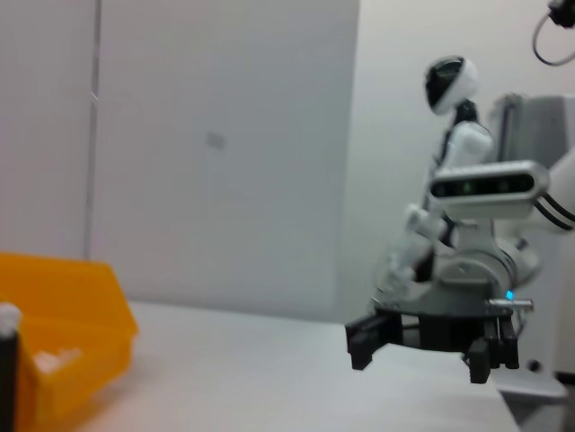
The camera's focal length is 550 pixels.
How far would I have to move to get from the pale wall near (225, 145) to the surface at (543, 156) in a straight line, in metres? It's about 1.32 metres.
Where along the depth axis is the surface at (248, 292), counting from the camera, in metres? Roughly 0.84 metres.
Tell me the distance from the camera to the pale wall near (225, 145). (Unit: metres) 0.83 metres, roughly.
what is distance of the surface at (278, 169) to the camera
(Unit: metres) I'd say 0.83 metres.
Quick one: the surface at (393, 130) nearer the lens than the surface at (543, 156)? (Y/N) N
